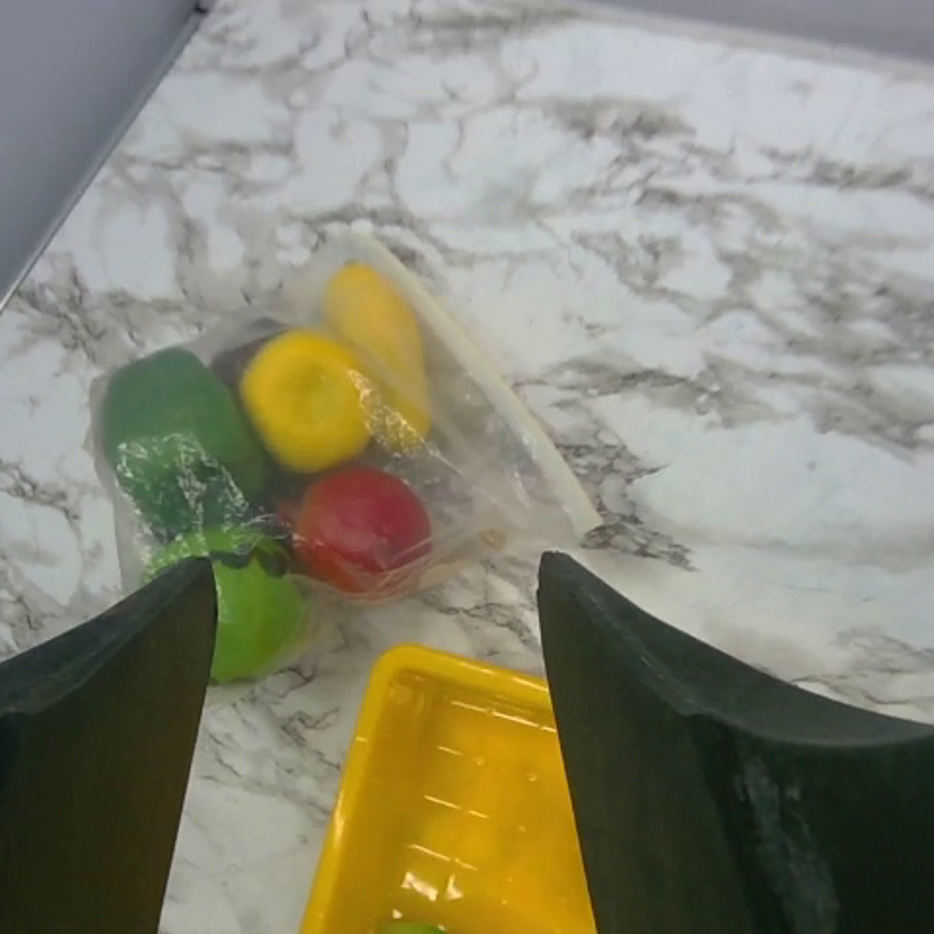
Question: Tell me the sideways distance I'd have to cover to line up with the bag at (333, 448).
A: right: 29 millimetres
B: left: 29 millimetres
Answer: B: left: 29 millimetres

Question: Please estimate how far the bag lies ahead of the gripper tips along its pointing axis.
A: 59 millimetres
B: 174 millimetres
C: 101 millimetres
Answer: B: 174 millimetres

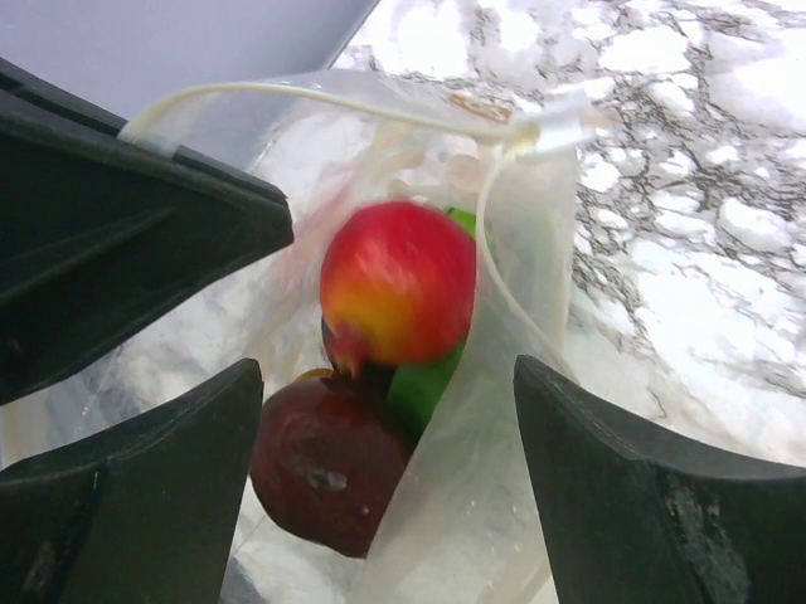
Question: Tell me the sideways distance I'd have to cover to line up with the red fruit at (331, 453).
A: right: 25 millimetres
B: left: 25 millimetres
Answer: B: left: 25 millimetres

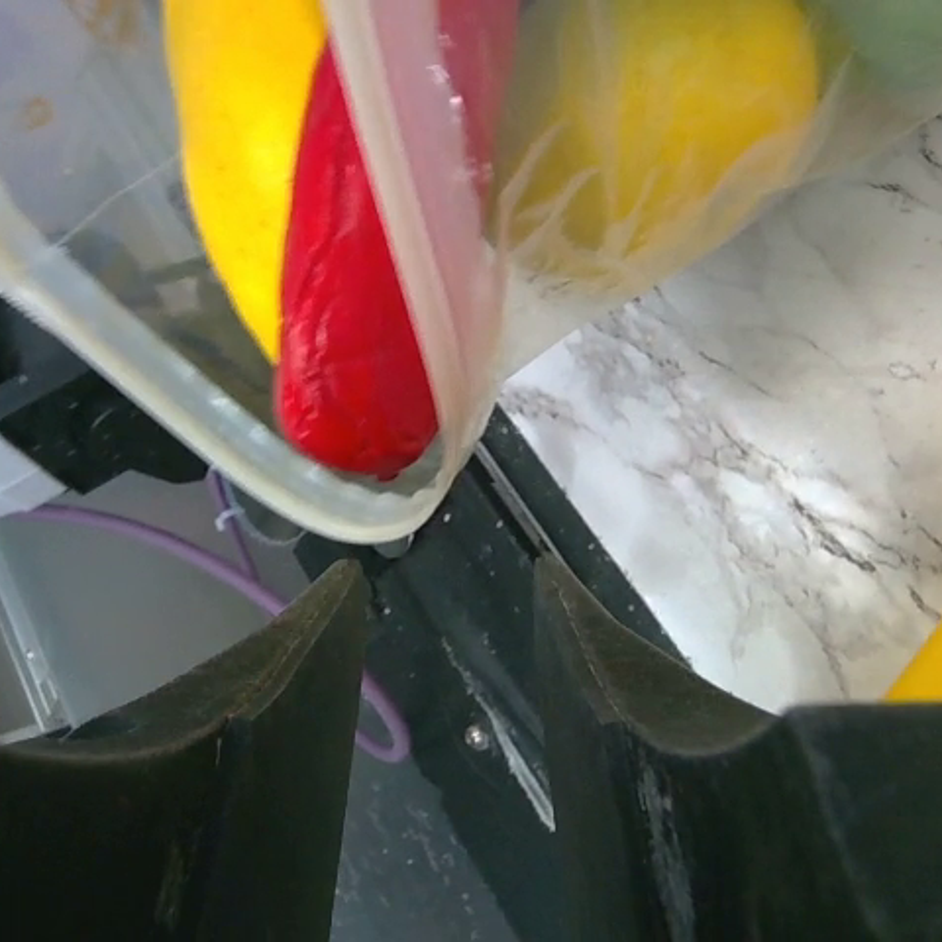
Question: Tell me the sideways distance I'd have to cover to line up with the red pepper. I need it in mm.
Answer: left: 11 millimetres

